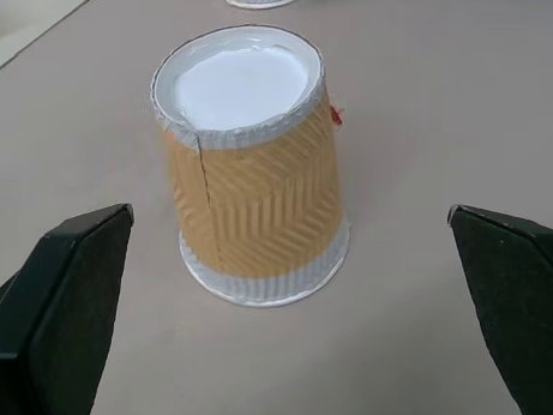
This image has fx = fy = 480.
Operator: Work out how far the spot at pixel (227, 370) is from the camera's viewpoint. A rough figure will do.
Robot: The camera is 18 cm from the spot at pixel (227, 370).
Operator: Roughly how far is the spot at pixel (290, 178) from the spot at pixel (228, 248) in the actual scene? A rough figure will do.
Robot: I'd say 4 cm.
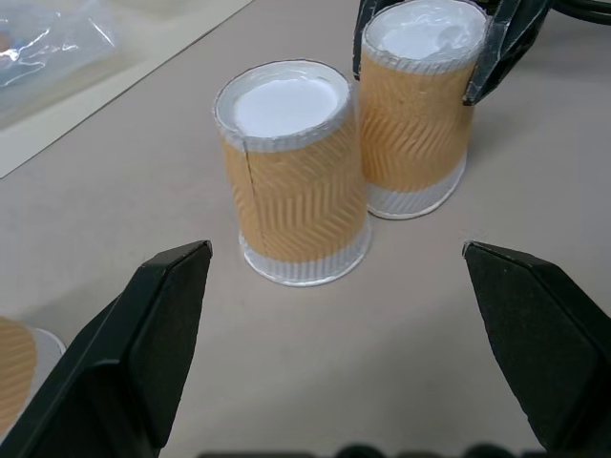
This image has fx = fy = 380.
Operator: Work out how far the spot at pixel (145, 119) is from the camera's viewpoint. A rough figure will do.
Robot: The camera is 31 cm from the spot at pixel (145, 119).
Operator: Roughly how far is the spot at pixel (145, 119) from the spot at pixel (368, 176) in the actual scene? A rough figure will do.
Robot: I'd say 20 cm.
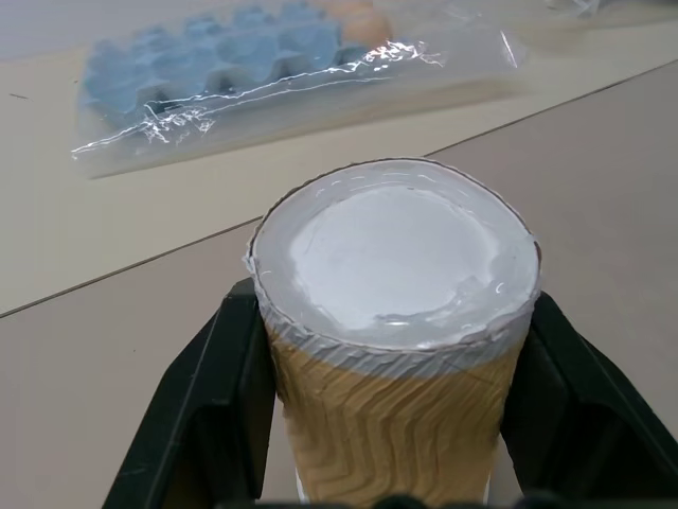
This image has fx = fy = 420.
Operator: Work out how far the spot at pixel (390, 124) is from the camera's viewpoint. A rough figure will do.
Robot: The camera is 27 cm from the spot at pixel (390, 124).
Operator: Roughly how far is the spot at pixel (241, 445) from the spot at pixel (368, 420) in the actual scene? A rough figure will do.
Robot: I'd say 2 cm.
